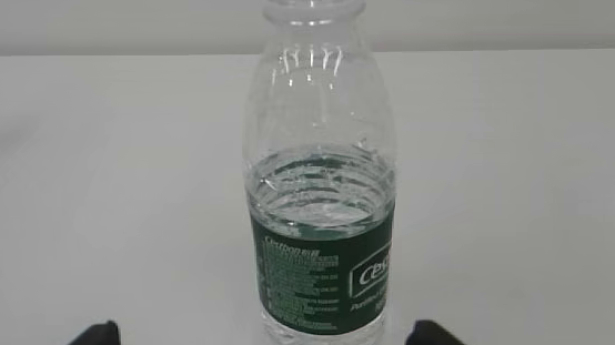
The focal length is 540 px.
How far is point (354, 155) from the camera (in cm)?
20.7
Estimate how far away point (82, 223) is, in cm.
36.4
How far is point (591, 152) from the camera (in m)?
0.371
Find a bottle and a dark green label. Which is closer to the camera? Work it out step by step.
Bottle: pixel (320, 135), depth ~ 20.1 cm
Dark green label: pixel (322, 287), depth ~ 22.5 cm
Comparison: 20.1 < 22.5
Closer to the camera: bottle
